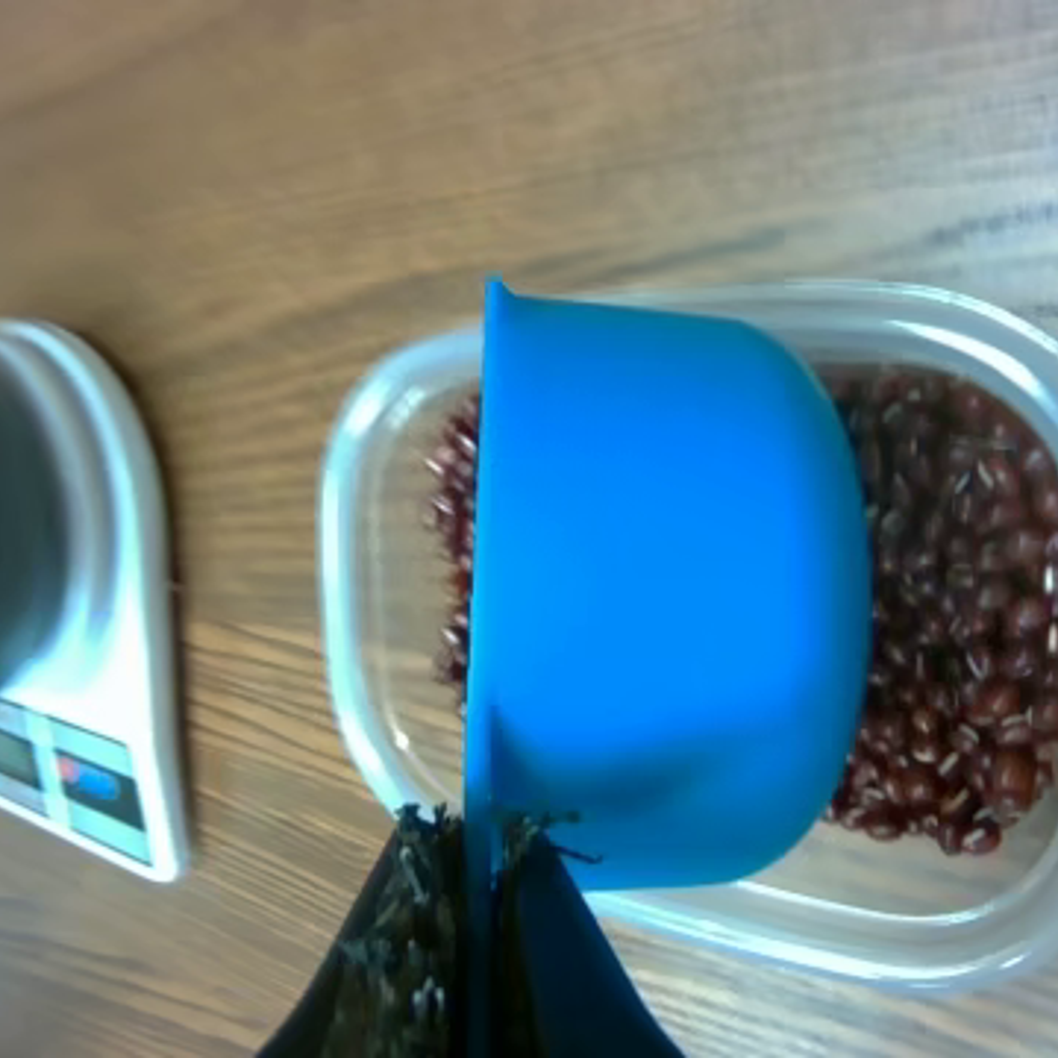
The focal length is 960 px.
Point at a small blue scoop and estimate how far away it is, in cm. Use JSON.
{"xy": [668, 612], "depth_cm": 11.0}
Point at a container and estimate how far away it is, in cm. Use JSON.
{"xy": [891, 915], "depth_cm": 16.8}
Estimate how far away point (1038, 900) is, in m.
0.145
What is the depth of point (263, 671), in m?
0.353
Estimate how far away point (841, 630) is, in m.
0.118
